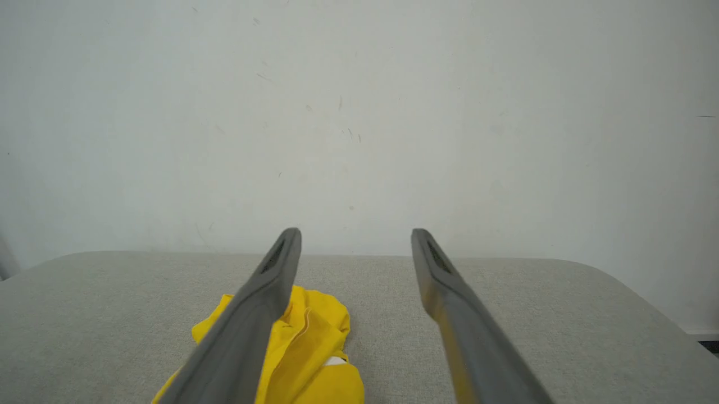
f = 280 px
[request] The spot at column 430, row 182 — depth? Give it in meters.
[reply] Its depth is about 0.580 m.
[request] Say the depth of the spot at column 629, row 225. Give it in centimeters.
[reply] Maybe 55.6 cm.
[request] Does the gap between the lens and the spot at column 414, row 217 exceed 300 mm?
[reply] yes
